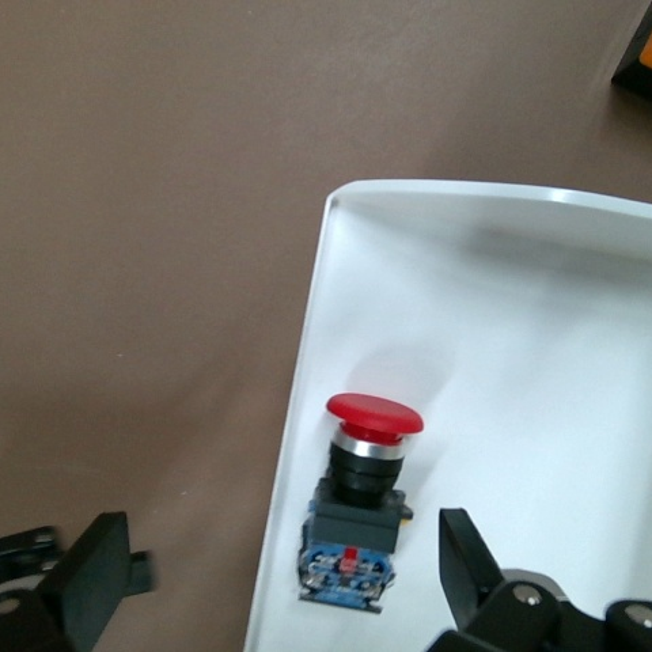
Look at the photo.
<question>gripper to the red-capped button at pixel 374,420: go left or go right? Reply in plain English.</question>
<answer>The red-capped button at pixel 374,420 lies to the gripper's right.</answer>
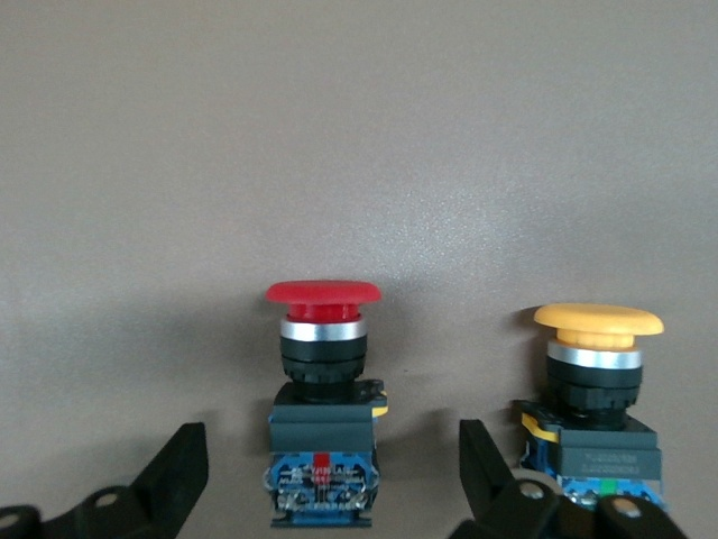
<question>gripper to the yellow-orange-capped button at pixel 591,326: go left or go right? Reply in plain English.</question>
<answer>The yellow-orange-capped button at pixel 591,326 lies to the gripper's right.</answer>
